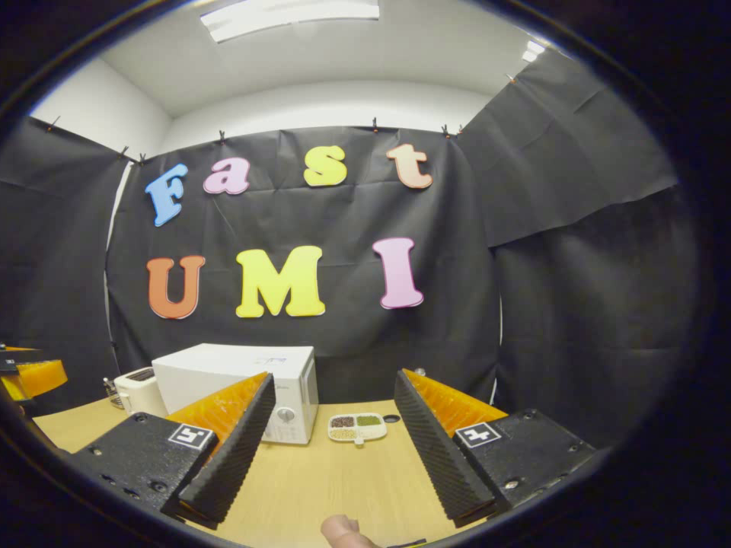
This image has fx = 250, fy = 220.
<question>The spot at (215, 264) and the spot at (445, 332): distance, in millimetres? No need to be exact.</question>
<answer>about 1006 mm</answer>
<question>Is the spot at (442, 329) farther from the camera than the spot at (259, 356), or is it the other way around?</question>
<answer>the spot at (442, 329)</answer>
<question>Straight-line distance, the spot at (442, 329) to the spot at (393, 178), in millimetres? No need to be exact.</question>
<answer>about 761 mm</answer>
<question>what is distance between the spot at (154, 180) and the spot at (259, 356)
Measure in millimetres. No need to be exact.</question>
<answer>about 1161 mm</answer>
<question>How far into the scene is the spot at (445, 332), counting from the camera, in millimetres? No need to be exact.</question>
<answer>about 932 mm</answer>
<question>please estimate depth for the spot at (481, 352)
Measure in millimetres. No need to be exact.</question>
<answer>about 913 mm</answer>
